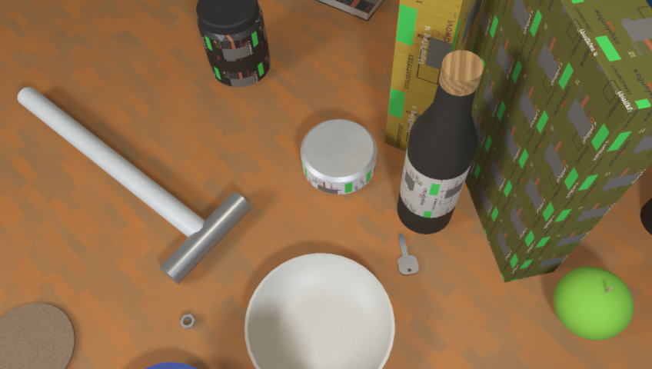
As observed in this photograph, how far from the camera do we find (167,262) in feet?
1.824

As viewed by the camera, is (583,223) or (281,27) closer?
(583,223)

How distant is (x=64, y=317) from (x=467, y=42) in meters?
0.492

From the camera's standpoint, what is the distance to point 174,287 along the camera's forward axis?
56.9cm

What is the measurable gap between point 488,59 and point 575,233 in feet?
0.557

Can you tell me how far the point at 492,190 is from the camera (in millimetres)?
543

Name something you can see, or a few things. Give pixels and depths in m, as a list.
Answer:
- can (338, 156): 0.602 m
- bottle (440, 147): 0.459 m

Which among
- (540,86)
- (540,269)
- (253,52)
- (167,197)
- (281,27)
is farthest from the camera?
(281,27)

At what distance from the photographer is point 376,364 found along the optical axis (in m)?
0.504

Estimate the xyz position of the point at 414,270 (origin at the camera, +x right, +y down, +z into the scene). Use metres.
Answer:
(0.091, 0.089, 0.566)

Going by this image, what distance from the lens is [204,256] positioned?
0.574m

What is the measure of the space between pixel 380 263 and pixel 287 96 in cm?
24.9

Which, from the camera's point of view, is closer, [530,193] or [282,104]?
[530,193]

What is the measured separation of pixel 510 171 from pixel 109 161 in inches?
16.91

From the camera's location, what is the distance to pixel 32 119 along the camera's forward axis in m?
0.685

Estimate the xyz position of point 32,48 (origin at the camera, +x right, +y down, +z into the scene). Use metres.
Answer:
(-0.398, -0.184, 0.746)

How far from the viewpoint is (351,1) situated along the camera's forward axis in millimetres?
751

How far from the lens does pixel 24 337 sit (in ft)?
1.784
